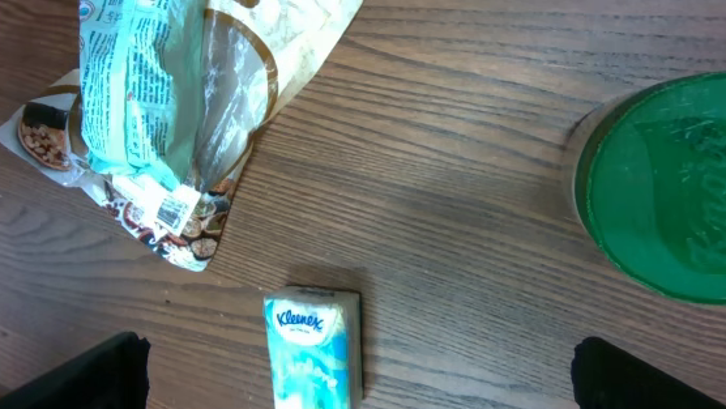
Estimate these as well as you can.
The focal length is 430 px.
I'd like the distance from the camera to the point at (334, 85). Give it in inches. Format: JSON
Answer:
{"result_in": 9.3}
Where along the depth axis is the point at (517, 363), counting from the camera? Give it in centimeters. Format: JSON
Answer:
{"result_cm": 22.5}
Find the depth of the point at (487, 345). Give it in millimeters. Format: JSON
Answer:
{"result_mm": 229}
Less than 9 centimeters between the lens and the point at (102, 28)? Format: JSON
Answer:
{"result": false}
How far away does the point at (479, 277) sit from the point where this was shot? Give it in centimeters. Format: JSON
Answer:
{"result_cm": 22.5}
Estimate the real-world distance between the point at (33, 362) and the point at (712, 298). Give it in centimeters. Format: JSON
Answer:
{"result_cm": 48.5}
